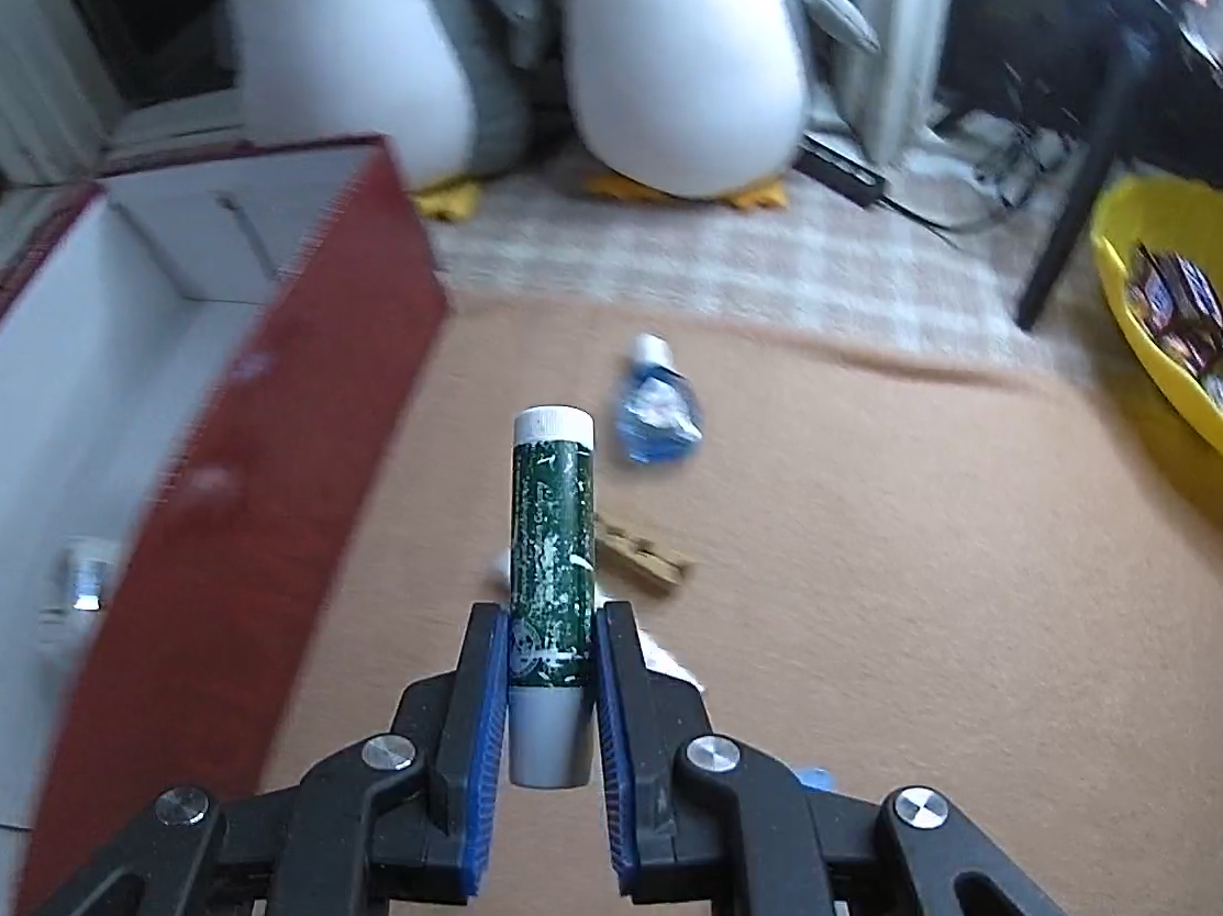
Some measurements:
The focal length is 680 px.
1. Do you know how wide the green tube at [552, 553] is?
1.5cm
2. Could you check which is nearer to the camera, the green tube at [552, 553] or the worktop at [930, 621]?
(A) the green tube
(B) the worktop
(A)
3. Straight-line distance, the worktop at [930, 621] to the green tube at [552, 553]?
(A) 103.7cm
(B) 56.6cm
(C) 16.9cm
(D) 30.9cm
(C)
